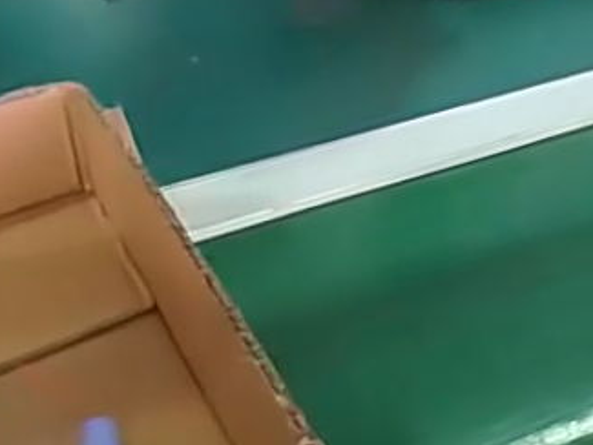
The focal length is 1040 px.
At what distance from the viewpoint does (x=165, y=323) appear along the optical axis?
1.679 feet

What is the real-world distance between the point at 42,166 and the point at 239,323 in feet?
0.58

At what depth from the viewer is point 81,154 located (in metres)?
0.56

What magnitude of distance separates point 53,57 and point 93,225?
0.23 metres

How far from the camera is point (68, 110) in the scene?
54.4cm

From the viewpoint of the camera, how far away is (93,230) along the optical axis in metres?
0.55

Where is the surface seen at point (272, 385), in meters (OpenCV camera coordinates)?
(-0.009, 0.064, 0.404)

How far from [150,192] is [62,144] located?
3.64 inches

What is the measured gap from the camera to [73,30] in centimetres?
76.1

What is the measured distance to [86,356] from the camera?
505 mm

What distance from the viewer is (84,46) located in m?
0.75

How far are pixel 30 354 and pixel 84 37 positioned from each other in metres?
0.32

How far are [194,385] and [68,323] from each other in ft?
0.24

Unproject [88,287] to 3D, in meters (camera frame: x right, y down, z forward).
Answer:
(-0.104, 0.033, 0.529)

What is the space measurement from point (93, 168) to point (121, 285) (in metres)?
0.07

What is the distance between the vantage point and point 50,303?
0.52 meters

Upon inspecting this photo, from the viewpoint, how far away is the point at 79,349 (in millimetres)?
507

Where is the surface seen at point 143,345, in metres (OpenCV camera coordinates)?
(-0.074, 0.060, 0.506)
